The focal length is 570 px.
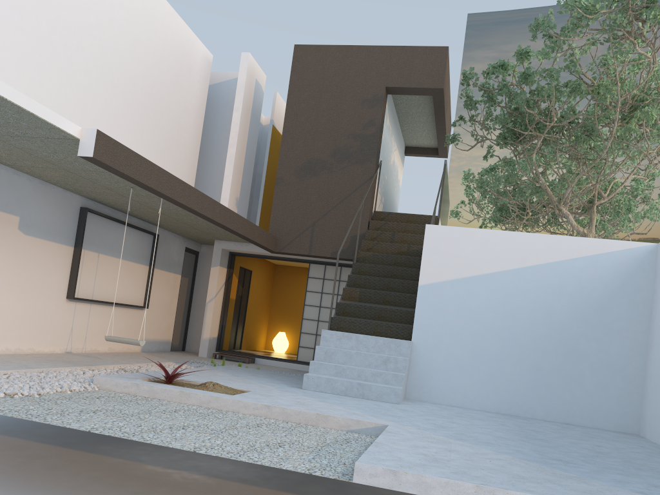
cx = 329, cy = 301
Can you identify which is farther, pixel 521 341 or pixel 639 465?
pixel 521 341

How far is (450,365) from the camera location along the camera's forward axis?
7.11m

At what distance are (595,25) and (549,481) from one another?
2149 centimetres

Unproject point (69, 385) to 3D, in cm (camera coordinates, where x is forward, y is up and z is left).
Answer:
(526, -77, 240)

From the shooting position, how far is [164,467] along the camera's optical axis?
5.37 metres

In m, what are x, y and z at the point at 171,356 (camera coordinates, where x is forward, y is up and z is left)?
(9.79, -0.94, 2.73)

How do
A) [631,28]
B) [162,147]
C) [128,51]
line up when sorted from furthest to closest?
[162,147]
[128,51]
[631,28]

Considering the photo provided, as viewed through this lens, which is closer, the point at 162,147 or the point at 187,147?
the point at 162,147

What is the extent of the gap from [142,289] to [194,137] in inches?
125

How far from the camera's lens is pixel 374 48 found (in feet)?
32.5

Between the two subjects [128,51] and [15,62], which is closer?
[15,62]

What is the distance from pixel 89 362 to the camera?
7152 mm

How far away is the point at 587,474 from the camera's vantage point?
382 cm

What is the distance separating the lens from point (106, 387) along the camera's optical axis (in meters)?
5.46

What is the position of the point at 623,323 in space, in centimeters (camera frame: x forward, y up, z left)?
(671, -27, -346)

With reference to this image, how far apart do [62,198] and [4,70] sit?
168cm

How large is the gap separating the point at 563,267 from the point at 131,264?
21.2 ft

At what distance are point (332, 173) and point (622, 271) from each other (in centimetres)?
501

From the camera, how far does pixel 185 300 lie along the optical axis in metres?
11.3

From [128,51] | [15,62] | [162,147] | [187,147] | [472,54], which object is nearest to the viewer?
[15,62]

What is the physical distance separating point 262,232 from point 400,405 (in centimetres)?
418

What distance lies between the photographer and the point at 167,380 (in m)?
5.82

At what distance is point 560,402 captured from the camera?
679 centimetres
